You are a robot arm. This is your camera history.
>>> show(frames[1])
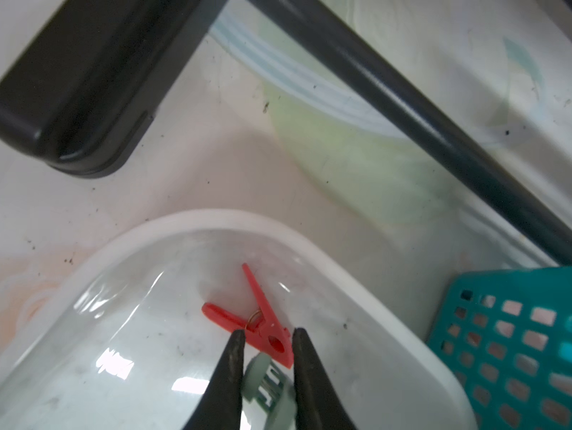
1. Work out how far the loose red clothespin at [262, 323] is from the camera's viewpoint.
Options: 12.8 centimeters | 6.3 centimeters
12.8 centimeters
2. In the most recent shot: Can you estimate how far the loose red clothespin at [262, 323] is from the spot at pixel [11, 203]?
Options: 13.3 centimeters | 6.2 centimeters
13.3 centimeters
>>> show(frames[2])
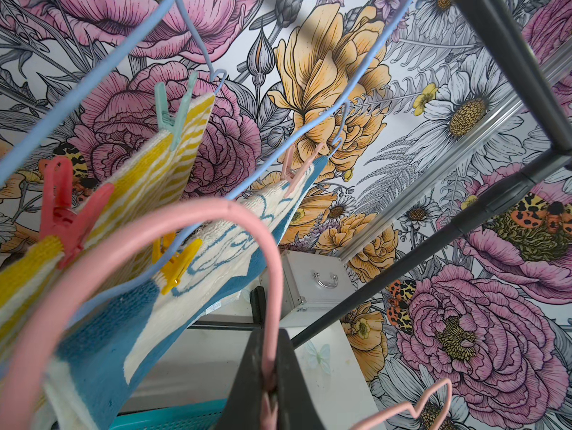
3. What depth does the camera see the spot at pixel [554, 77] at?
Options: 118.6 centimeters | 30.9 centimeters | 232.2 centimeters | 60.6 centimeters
60.6 centimeters
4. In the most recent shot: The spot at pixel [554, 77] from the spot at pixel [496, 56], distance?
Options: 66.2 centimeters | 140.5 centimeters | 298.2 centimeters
66.2 centimeters
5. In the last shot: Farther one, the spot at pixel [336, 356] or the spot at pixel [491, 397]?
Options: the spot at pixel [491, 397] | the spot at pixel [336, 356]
the spot at pixel [336, 356]
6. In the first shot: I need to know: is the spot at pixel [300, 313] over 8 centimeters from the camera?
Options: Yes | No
Yes
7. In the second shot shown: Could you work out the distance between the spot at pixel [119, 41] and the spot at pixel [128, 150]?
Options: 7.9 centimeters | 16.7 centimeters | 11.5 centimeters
16.7 centimeters
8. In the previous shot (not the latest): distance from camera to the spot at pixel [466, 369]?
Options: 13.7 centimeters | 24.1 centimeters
13.7 centimeters
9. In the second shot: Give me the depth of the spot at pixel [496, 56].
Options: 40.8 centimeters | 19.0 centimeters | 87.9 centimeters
19.0 centimeters
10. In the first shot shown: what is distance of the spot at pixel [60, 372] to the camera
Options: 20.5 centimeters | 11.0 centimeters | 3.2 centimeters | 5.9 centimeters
11.0 centimeters
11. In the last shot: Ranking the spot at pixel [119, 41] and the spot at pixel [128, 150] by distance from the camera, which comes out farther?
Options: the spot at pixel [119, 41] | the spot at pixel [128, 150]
the spot at pixel [128, 150]
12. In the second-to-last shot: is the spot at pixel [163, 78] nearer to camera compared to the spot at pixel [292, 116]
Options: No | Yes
Yes
